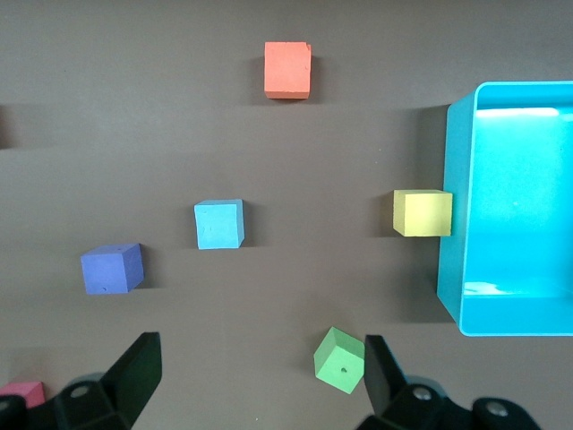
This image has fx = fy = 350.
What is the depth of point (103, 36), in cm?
49.9
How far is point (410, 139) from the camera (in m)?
0.515
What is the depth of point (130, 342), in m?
0.582
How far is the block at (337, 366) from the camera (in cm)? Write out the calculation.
Real size ≈ 7.8 cm
Edge pixels: (328, 383), (353, 338)
Apparent size = √((353 - 328)² + (383 - 338)²) = 51 px
Distance = focal length × real size / apparent size = 350 × 7.8 / 51 = 53.5 cm
